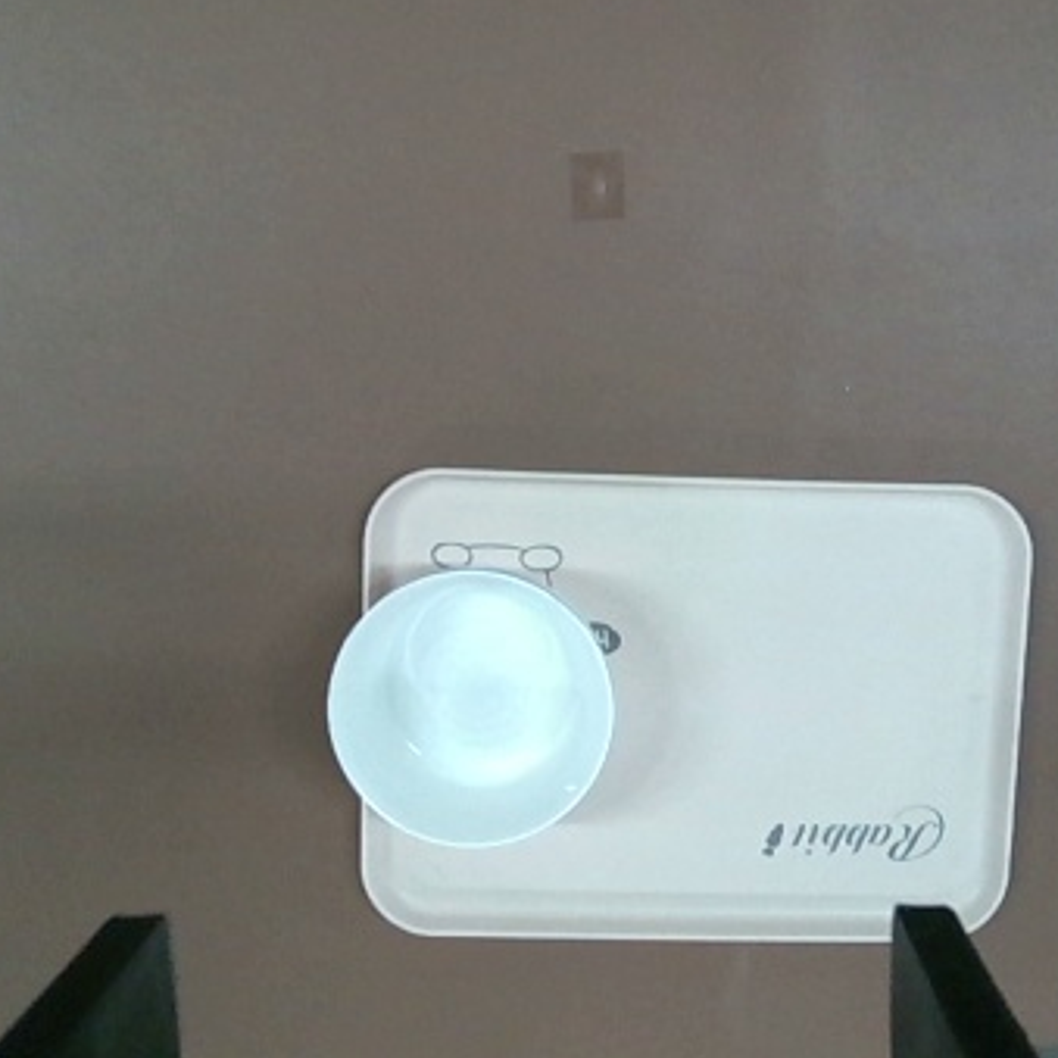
Question: left or right: which way must the cream rectangular tray at (816, 641) shift to be centred horizontally in the frame? Return JSON.
Answer: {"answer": "left"}

Question: I'm trying to figure out the layout here. Is the cream rectangular tray at (816, 641) on the left or the right of the white bowl at (469, 688) in the photo? Return JSON.
Answer: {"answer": "right"}

Question: Is the white bowl at (469, 688) narrow enough to go between the gripper's fingers at their full opening of 5.1 cm? Return JSON.
Answer: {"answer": false}

